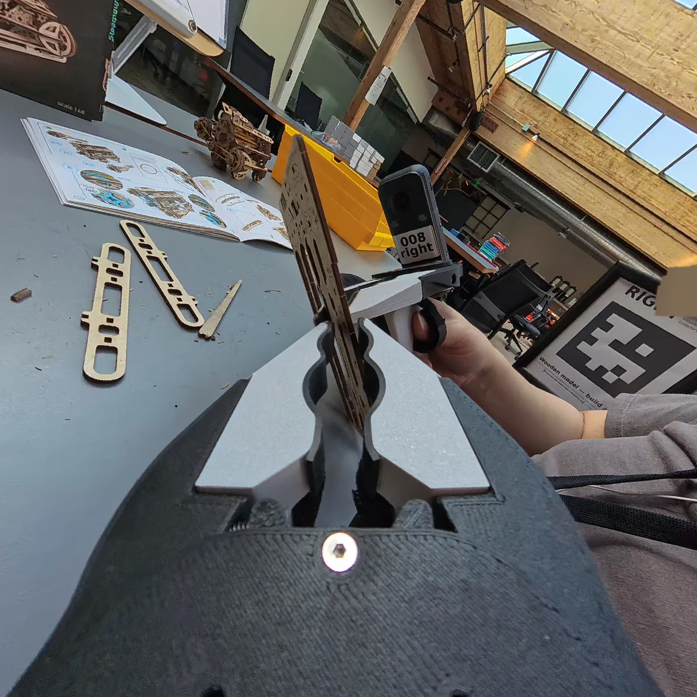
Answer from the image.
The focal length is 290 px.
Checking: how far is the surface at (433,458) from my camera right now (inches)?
2.7 in

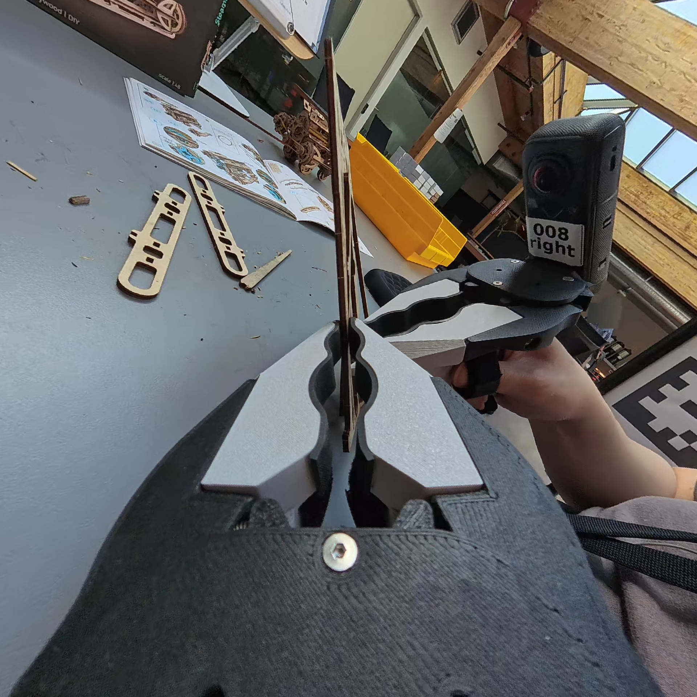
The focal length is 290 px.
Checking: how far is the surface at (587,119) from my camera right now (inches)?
5.8 in

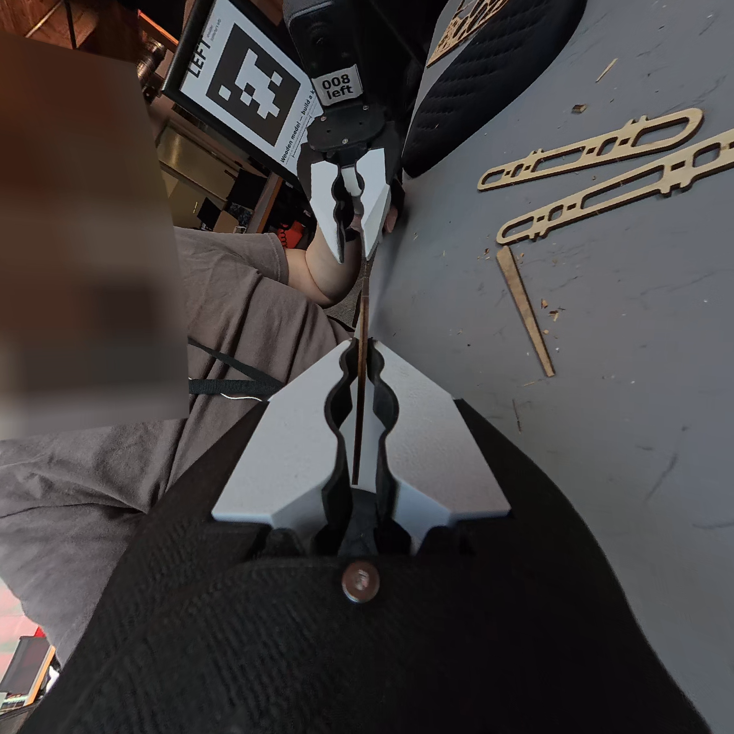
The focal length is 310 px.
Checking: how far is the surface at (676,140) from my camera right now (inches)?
5.3 in

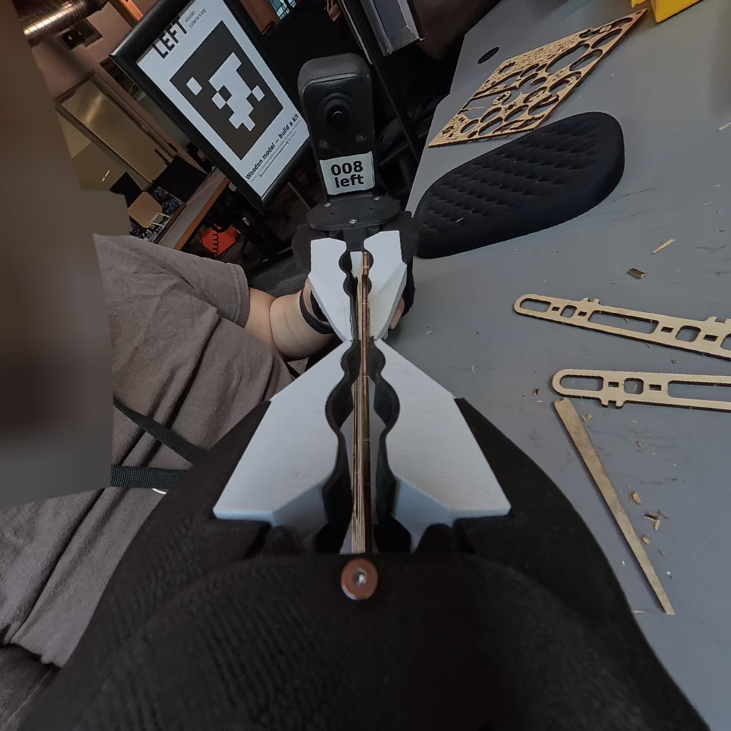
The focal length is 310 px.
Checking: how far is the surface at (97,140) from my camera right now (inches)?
168.8 in

